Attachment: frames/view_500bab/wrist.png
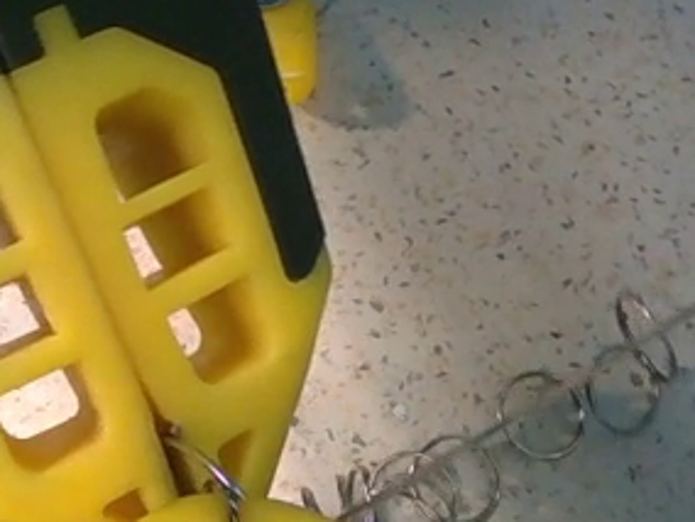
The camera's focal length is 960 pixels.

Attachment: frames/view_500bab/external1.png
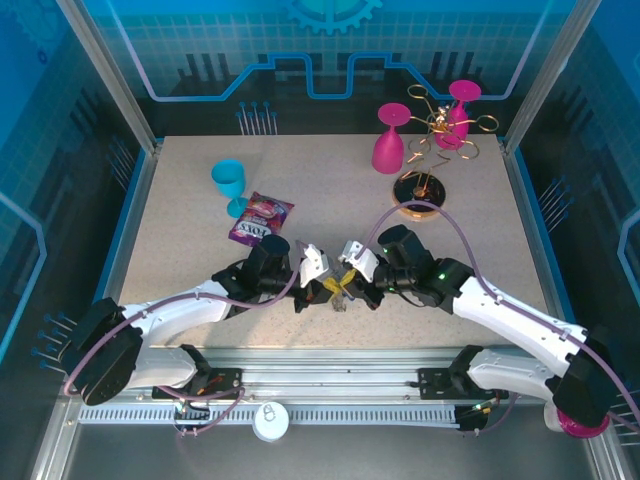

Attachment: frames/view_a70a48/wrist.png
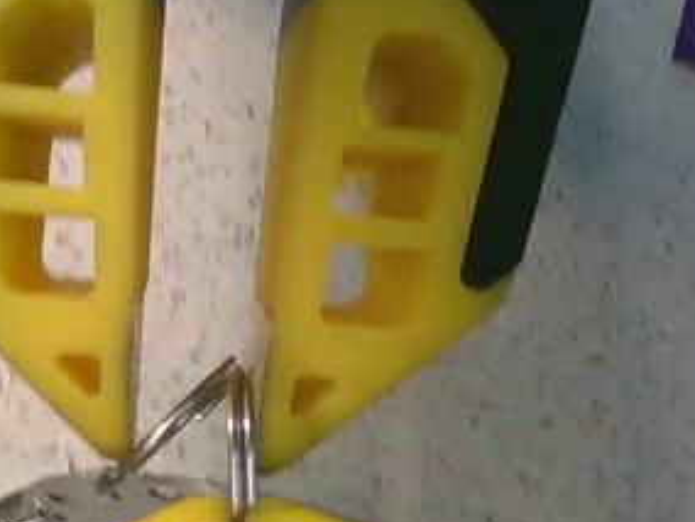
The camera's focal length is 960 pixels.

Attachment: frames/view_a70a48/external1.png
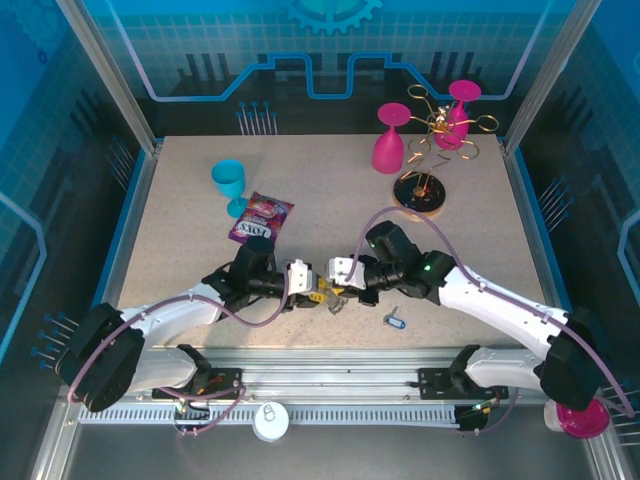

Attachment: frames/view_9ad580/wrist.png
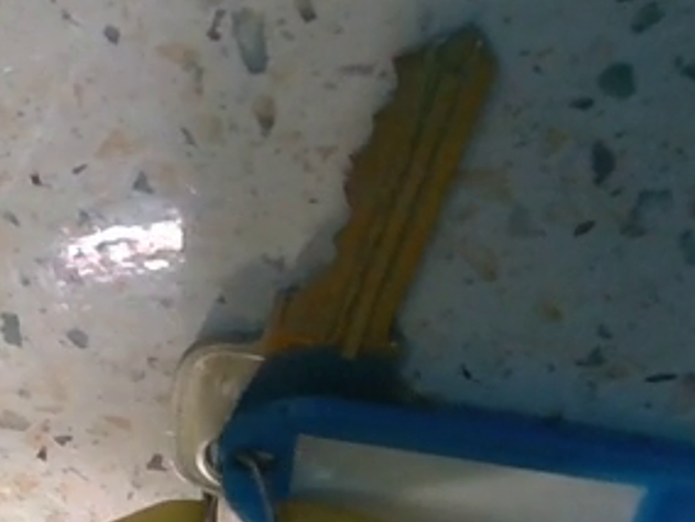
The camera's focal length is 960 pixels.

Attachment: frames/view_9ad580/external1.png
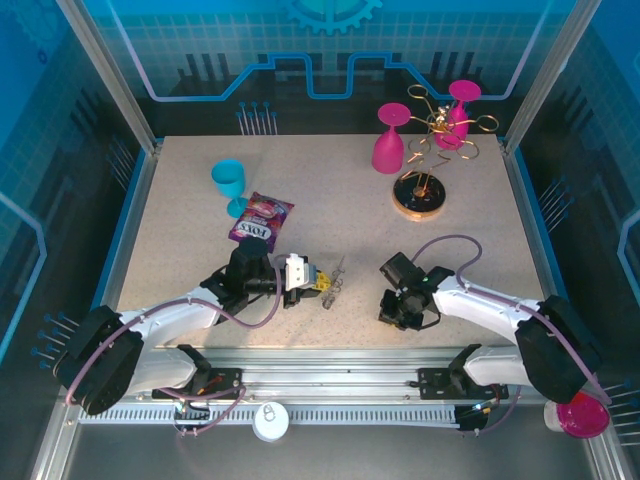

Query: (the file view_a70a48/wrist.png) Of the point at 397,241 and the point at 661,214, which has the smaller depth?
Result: point at 397,241
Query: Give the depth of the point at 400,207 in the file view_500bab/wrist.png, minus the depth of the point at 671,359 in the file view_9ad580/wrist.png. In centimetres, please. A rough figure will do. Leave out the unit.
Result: 20
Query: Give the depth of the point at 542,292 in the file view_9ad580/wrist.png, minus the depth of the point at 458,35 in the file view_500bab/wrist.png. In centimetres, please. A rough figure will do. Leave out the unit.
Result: -22
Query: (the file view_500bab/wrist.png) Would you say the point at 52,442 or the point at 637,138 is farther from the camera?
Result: point at 637,138
